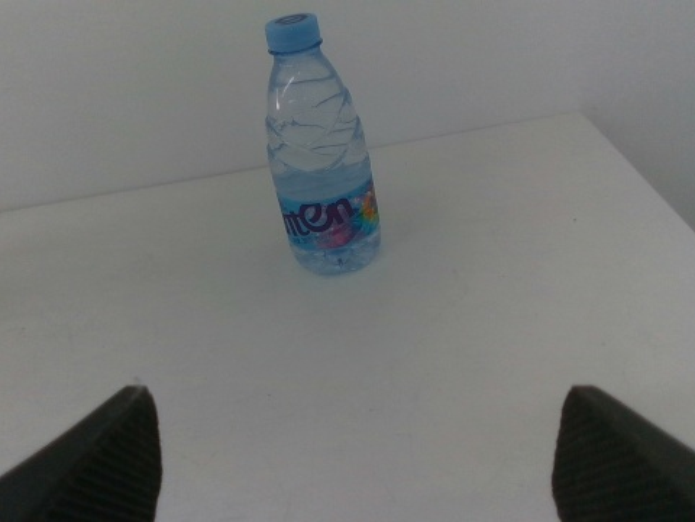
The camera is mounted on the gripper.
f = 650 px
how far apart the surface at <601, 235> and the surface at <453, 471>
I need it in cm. 22.5 cm
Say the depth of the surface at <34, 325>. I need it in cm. 46.6 cm
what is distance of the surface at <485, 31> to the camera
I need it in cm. 59.5 cm
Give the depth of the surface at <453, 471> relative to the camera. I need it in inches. 12.0 in
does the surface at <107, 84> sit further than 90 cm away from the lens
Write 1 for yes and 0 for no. 0
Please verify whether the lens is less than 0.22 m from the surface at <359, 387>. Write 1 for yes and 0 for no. 0
